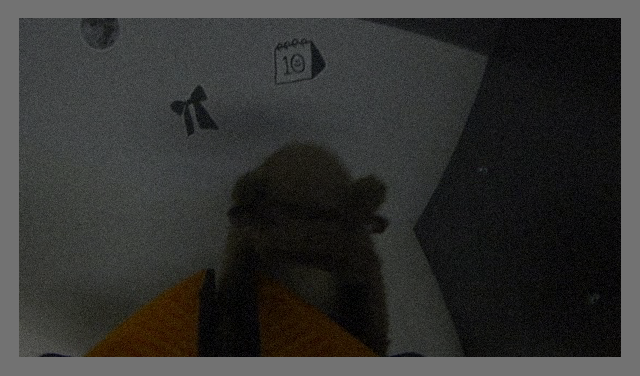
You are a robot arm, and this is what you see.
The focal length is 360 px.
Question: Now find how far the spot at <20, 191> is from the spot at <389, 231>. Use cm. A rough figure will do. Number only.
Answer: 36

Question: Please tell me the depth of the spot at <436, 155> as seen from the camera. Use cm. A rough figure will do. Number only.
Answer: 31

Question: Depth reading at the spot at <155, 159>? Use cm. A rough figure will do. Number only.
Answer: 29

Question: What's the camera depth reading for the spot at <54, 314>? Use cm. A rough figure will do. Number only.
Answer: 15

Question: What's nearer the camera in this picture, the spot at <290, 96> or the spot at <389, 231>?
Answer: spot at <290, 96>

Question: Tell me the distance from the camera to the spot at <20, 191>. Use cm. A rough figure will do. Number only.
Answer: 22

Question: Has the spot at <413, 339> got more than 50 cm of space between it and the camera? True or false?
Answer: False

